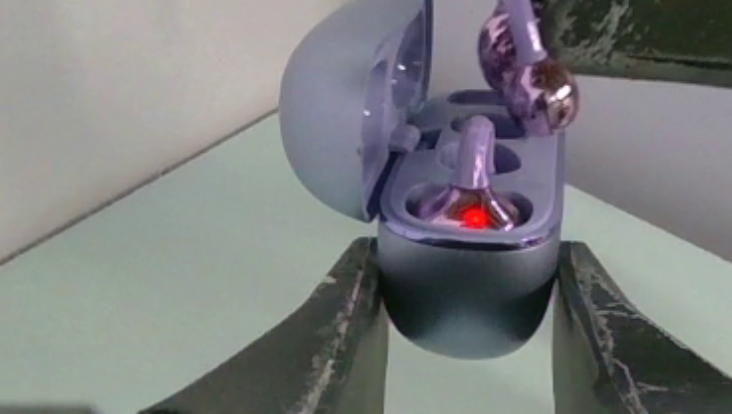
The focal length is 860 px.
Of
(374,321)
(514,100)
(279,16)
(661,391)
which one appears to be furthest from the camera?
(279,16)

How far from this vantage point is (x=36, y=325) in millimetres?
627

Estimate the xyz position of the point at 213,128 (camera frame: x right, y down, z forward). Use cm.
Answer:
(-13.8, -7.4, 82.2)

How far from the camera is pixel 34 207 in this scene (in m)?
0.685

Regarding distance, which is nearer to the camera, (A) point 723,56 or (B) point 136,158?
(A) point 723,56

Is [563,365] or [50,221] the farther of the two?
[50,221]

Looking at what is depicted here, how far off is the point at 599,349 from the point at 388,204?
41mm

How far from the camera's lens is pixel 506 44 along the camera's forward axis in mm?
144

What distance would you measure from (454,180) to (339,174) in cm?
1.7

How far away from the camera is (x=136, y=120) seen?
730mm

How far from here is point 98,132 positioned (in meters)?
0.703

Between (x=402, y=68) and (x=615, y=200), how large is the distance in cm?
80.3

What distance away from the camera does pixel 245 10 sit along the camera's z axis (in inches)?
30.82

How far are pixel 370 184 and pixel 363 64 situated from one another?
1.7 cm

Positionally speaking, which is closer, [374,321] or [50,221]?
[374,321]

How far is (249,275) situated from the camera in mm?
691

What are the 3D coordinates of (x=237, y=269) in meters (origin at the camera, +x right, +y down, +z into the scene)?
(-0.097, 0.048, 0.695)

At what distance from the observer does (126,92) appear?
0.708 metres

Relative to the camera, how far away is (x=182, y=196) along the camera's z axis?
75.7cm

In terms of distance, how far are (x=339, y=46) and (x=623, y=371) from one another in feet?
0.211

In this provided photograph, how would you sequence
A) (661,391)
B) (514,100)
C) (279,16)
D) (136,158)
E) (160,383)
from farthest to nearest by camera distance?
(279,16)
(136,158)
(160,383)
(514,100)
(661,391)

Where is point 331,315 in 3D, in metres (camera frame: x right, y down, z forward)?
(-0.004, 0.013, 0.109)

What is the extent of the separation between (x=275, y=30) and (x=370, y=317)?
747 mm
